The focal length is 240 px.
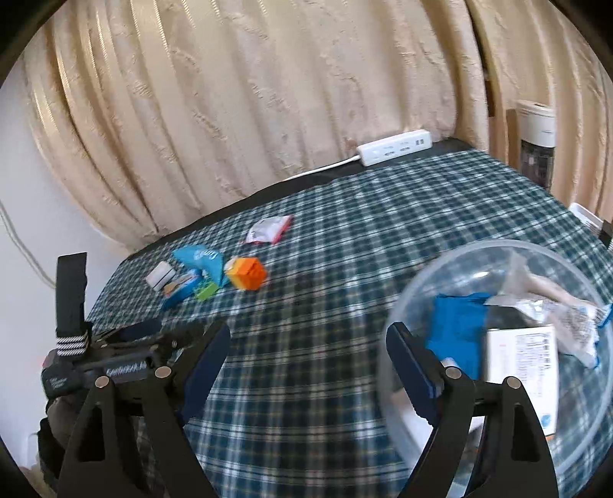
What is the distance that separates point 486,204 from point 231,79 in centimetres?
52.9

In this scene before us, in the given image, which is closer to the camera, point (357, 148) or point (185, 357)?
point (185, 357)

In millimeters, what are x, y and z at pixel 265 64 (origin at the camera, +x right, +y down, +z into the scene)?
(-86, -401, 357)

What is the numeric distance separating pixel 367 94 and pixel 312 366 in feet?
1.721

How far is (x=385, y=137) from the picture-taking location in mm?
484

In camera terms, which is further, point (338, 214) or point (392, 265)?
point (338, 214)

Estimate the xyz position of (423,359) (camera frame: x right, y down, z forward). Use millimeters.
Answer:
(44, 38, 76)

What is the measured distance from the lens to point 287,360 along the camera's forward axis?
0.214 metres

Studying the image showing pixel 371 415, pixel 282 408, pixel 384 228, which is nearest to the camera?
pixel 371 415

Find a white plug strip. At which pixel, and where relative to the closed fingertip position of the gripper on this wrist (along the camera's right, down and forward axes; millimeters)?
[395, 152], offset (200, -281, 345)

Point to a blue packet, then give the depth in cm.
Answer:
(460, 326), 14.9 cm

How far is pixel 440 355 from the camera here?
140mm

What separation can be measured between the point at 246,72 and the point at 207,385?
53.0 centimetres

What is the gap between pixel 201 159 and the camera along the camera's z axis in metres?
0.507

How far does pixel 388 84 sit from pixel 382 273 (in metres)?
0.437

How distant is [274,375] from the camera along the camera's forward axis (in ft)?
0.673

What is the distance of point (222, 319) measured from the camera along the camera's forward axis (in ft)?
0.947

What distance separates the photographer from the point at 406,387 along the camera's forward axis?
7.8cm

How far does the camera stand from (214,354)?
0.295ft

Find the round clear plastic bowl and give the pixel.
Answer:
(460, 261)
